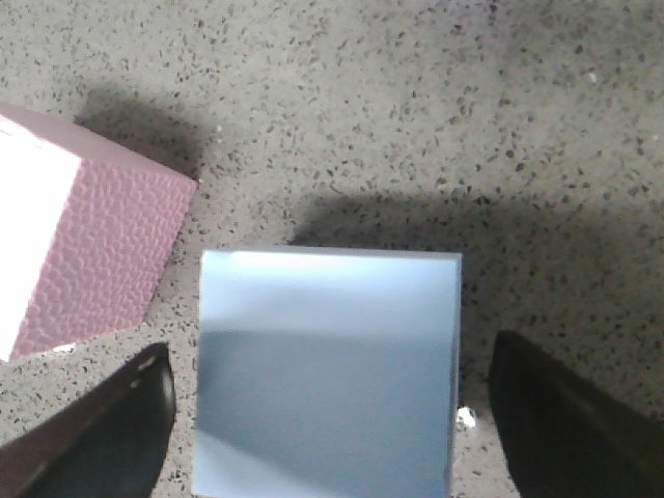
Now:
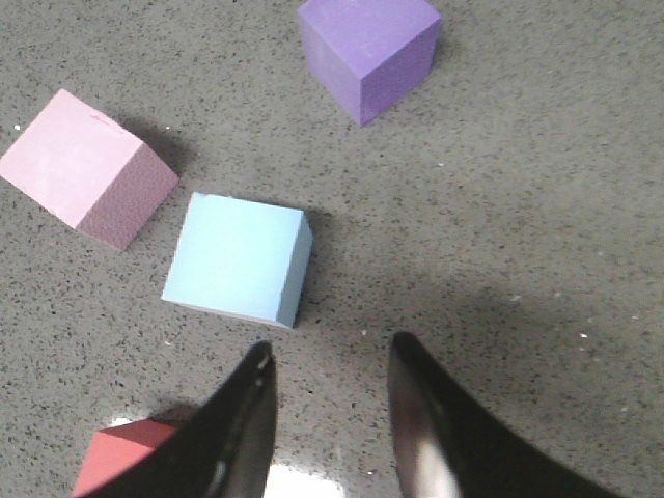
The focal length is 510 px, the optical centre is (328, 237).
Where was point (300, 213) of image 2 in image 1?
[450, 266]
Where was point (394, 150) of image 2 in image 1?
[607, 31]
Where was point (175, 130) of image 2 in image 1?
[171, 92]
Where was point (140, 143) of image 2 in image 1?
[78, 166]
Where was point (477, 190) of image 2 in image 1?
out of view
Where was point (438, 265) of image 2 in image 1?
out of view
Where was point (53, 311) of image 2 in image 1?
hidden
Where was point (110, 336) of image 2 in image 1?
hidden
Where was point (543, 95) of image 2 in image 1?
out of view
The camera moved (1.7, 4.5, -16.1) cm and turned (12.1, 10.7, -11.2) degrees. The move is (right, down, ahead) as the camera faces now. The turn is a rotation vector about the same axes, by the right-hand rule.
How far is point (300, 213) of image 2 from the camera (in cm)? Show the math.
In image 1: (450, 266)
Lens distortion: small
With the camera's turn undone = (450, 266) rotated by (-12.1, -10.7, 11.2) degrees = (337, 389)
Parallax in y = 389 - 213 = 176 px
Pixels from centre = 389 - 237 = 152 px
Depth = (focal length × move down - pixels from centre × move ahead) / parallax = (510 × 4.5 - 152 × (-16.1)) / 176 = (2295 - (-2447.2)) / 176 = 4742.2 / 176 = 26.9 cm
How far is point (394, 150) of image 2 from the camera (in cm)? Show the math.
In image 1: (607, 31)
Lens distortion: small
With the camera's turn undone = (607, 31) rotated by (-12.1, -10.7, 11.2) degrees = (504, 200)
Parallax in x = 504 - 394 = 110 px
Pixels from centre = 504 - 328 = 176 px
Depth = (focal length × move right - pixels from centre × move ahead) / parallax = (510 × 1.7 - 176 × (-16.1)) / 110 = (867 - (-2833.6)) / 110 = 3700.6 / 110 = 33.6 cm
